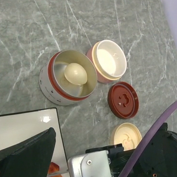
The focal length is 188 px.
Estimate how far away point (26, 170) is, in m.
0.103
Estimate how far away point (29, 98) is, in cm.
41.1
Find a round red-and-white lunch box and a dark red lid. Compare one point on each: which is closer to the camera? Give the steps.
Round red-and-white lunch box: at (51, 87), depth ≈ 38.7 cm
Dark red lid: at (123, 99), depth ≈ 59.1 cm
Comparison: 38.7 < 59.1
Answer: round red-and-white lunch box
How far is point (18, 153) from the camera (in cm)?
9.5
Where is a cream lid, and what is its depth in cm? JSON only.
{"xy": [126, 135], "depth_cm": 57.2}
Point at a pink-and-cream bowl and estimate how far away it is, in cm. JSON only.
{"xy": [109, 61], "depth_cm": 57.1}
